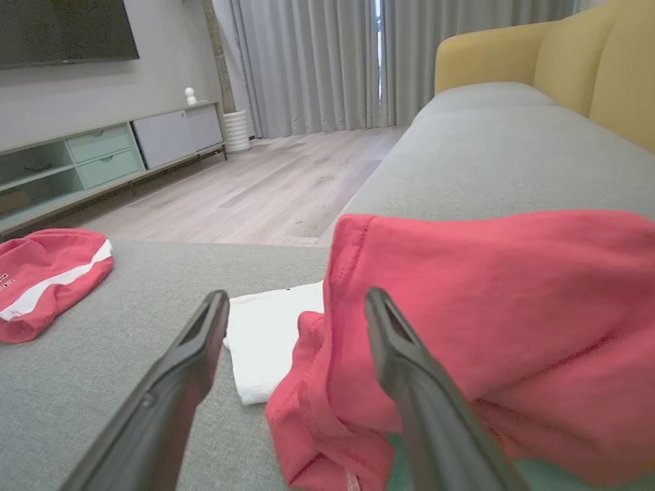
Give me the depth of the low cabinet near (59, 170).
[A] 24 centimeters
[B] 46 centimeters
[C] 87 centimeters
[D] 167 centimeters
D

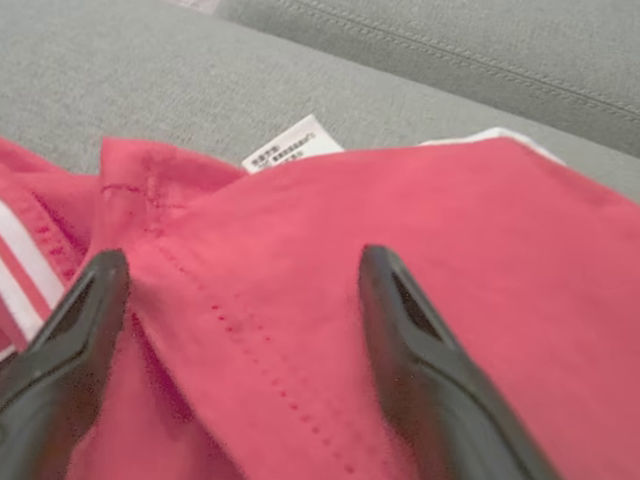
Give me the depth of point (220, 243).
[A] 8 centimeters
[B] 12 centimeters
[C] 18 centimeters
B

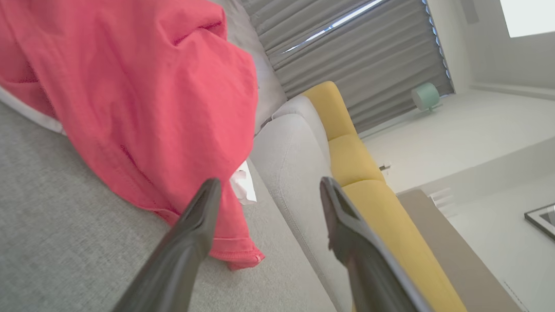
Give me the depth of the garment near (134, 89).
[A] 8 centimeters
[B] 16 centimeters
B

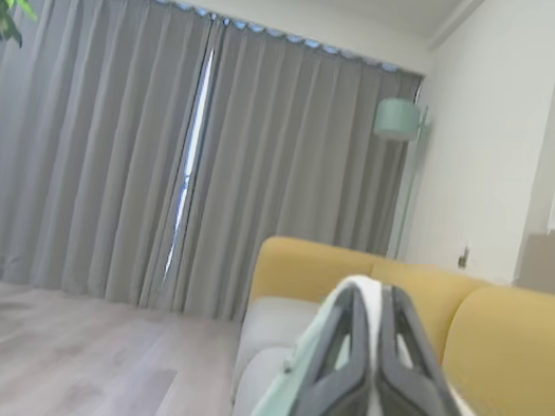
Give me the depth of point (158, 401).
[A] 188 centimeters
[B] 134 centimeters
A

